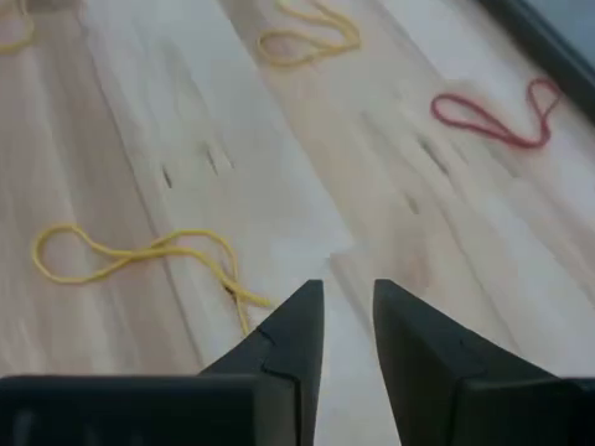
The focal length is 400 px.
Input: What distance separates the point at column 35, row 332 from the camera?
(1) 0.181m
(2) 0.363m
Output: (1)
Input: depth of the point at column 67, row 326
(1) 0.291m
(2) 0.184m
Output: (2)
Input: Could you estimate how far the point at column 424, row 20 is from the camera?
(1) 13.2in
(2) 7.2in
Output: (1)
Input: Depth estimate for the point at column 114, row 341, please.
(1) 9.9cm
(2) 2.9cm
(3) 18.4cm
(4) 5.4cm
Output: (3)
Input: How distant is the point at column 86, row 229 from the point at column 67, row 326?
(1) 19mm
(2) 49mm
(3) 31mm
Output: (2)
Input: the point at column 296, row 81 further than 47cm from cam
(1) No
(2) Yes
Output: (1)
